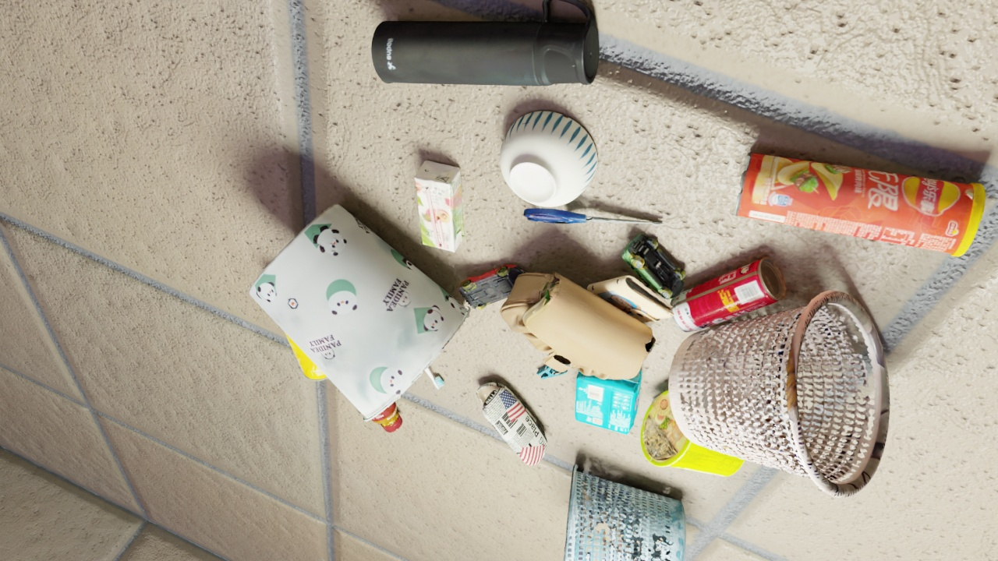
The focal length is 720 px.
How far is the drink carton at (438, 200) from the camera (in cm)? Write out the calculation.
Edges: (436, 161), (441, 249)
Actual span: about 11.9 cm
Span in the image = sqrt((441 - 436)^2 + (249 - 161)^2) = 88 px
Distance from the camera = focal length * actual span / span in the image = 720 * 11.9 / 88 = 97.4 cm
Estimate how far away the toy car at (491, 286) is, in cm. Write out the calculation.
Edges: (460, 293), (524, 270)
Actual span: about 9.8 cm
Span in the image = sqrt((524 - 460)^2 + (293 - 270)^2) = 68 px
Distance from the camera = focal length * actual span / span in the image = 720 * 9.8 / 68 = 103.8 cm
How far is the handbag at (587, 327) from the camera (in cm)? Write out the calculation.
Edges: (508, 295), (641, 369)
Actual span: about 20.5 cm
Span in the image = sqrt((641 - 508)^2 + (369 - 295)^2) = 152 px
Distance from the camera = focal length * actual span / span in the image = 720 * 20.5 / 152 = 97.1 cm
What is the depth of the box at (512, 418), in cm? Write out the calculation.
Edges: (481, 384), (541, 459)
Actual span: about 16.4 cm
Span in the image = sqrt((541 - 481)^2 + (459 - 384)^2) = 96 px
Distance from the camera = focal length * actual span / span in the image = 720 * 16.4 / 96 = 123.0 cm
